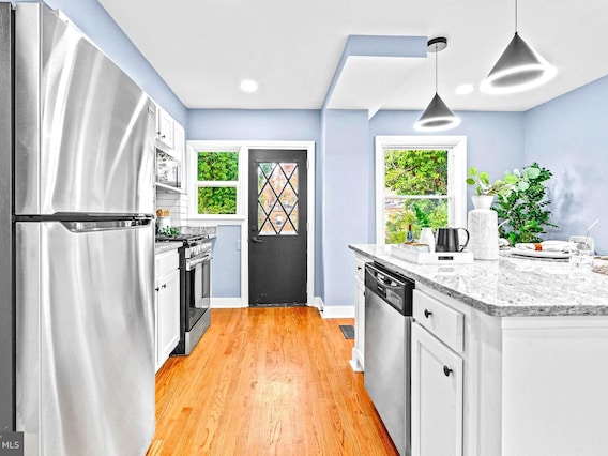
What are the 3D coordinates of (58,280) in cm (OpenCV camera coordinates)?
(-69, 15, 106)

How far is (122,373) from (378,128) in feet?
14.6

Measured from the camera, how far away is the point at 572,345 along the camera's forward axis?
3.39 ft

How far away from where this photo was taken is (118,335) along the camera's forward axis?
1.40 m

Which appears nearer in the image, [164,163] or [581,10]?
[581,10]

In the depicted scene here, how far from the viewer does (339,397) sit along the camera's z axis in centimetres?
245

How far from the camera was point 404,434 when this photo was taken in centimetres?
167

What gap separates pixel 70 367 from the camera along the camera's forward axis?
112 centimetres

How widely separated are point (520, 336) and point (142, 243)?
138 cm

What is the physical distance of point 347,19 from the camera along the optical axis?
2.80 meters

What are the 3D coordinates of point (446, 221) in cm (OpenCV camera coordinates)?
(196, -10, 535)

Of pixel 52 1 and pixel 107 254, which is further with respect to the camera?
pixel 52 1

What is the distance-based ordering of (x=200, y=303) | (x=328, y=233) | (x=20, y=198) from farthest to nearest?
(x=328, y=233), (x=200, y=303), (x=20, y=198)

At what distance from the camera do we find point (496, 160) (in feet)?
17.2

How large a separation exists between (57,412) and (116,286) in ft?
1.40

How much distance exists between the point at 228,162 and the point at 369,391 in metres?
3.55

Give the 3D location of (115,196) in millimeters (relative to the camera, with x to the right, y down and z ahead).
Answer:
(-676, -113, 1355)

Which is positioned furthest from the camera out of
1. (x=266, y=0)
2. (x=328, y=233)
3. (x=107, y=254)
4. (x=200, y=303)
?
(x=328, y=233)

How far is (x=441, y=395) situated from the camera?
131cm

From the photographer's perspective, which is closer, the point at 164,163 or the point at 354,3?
the point at 354,3

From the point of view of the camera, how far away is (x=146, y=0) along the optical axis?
2.49 meters

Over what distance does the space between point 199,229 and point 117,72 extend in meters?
3.40

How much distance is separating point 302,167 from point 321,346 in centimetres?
243
